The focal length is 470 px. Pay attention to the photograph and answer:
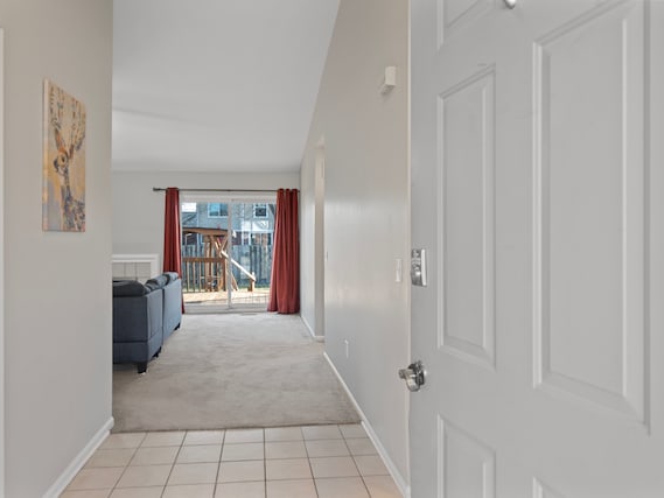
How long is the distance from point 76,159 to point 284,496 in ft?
6.23

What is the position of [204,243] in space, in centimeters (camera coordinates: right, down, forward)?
(-219, -10, 808)

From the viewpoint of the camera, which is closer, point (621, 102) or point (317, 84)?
point (621, 102)

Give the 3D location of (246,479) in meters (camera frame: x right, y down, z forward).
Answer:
(-0.42, 1.12, 2.30)

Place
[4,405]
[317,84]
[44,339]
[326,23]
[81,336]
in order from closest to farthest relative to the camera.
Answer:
[4,405] < [44,339] < [81,336] < [326,23] < [317,84]

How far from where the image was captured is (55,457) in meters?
2.11

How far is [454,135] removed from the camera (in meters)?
0.94

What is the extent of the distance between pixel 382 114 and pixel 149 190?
6.10 meters

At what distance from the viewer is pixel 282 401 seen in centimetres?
339

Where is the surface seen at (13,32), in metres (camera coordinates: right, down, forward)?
(-1.20, -0.81, 1.74)

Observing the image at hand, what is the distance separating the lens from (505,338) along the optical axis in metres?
0.79

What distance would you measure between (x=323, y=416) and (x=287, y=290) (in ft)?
15.3

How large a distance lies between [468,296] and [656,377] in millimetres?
378

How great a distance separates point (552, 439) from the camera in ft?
2.26

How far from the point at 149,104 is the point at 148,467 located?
382cm

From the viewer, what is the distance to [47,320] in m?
2.03

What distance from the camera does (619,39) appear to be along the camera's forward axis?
0.59 metres

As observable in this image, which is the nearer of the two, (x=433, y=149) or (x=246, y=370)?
(x=433, y=149)

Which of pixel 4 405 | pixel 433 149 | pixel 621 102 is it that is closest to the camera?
pixel 621 102

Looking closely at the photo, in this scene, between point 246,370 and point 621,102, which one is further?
point 246,370

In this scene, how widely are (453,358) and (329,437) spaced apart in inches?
81.9

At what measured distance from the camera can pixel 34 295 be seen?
6.26 feet

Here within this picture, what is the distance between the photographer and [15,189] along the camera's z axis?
1.76 meters
